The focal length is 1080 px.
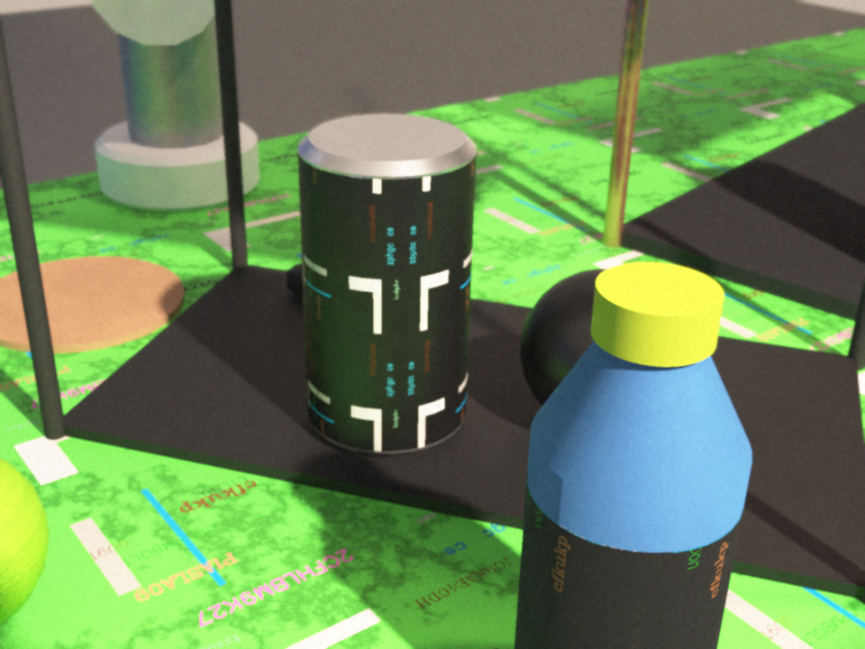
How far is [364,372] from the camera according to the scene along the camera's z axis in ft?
1.337

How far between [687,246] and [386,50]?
362.8cm

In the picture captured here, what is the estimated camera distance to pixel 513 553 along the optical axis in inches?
15.19

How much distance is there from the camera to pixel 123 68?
66.0 centimetres

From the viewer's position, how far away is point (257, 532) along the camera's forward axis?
1.290 feet

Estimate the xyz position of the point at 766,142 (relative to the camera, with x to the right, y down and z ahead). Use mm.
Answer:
(254, -138, 823)

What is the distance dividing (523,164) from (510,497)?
0.403 metres

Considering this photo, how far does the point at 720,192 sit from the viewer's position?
2.280 feet

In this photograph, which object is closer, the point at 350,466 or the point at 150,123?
the point at 350,466

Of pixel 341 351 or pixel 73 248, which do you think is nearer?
pixel 341 351

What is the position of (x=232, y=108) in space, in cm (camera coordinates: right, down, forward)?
(-10.1, -11.0, 54.8)

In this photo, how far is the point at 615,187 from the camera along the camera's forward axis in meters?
0.619

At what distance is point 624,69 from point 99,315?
306 millimetres

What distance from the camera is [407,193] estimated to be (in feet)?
1.231

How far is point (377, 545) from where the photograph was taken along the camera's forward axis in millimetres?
388

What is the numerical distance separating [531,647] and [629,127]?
37.7cm

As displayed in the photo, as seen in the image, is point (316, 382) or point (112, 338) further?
point (112, 338)

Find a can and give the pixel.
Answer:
(386, 279)
